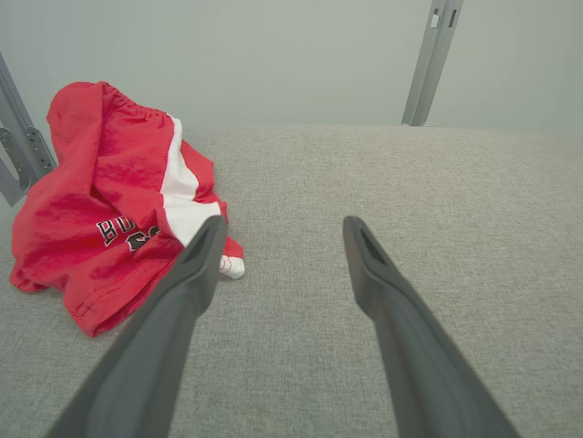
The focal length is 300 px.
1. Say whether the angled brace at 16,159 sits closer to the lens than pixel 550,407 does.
no
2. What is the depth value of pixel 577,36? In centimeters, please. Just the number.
62.6
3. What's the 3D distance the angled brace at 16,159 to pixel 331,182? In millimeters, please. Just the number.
789
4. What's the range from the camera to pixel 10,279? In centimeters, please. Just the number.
19.4
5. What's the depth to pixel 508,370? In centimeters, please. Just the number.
17.3
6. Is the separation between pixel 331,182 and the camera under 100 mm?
no
